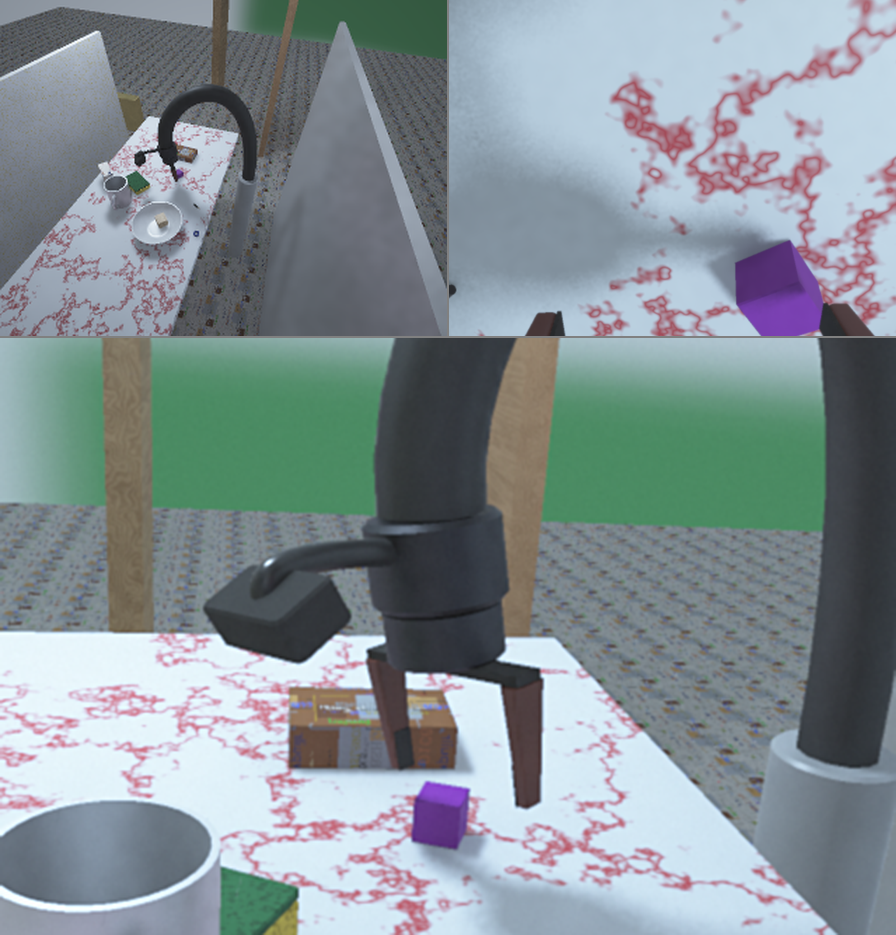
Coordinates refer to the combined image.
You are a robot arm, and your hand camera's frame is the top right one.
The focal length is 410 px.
Judging from the image, how far is the block near column 778, row 293 from the spot at pixel column 697, row 288?
1) 0.051 m
2) 0.120 m
3) 0.184 m
4) 0.079 m
1)
depth from camera for the spot at pixel column 521, row 306
1) 0.067 m
2) 0.100 m
3) 0.225 m
4) 0.150 m
3)
How far does the spot at pixel column 488, row 46 lie from the point of view of this shot?
1) 0.254 m
2) 0.158 m
2)
What's the depth of the block near column 778, row 293 in this frame?
1) 0.073 m
2) 0.163 m
3) 0.244 m
4) 0.109 m
2)
Estimate the real-world distance between the spot at pixel column 717, row 95 and the spot at pixel column 673, row 214.
1) 0.108 m
2) 0.057 m
3) 0.016 m
4) 0.030 m
2)
what is distance between the spot at pixel column 488, row 46 and the spot at pixel column 521, row 306
1) 0.096 m
2) 0.141 m
2)
Please report the distance between the lens and the spot at pixel column 795, row 184.
1) 0.082 m
2) 0.171 m
2)
